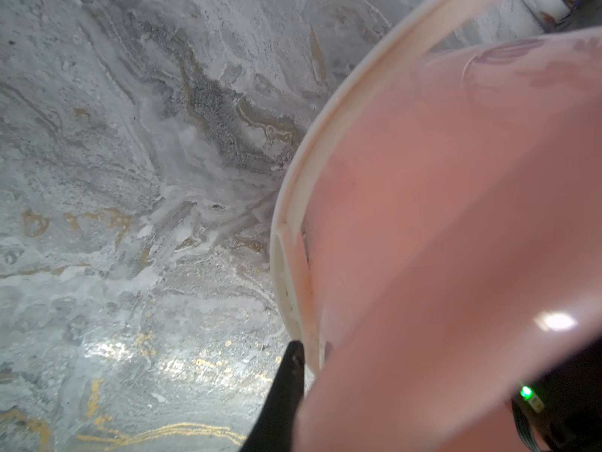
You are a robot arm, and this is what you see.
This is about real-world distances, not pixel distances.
- direct distance the point at (219, 212)–the point at (22, 50): 14.9 centimeters
- the point at (104, 264) distance from viewpoint: 18.0 centimeters
- the point at (219, 212) distance from viewpoint: 20.1 centimeters
- the point at (35, 105) camera distance: 16.9 centimeters
- Euclidean distance the point at (104, 264) to the point at (85, 285): 1.6 centimeters
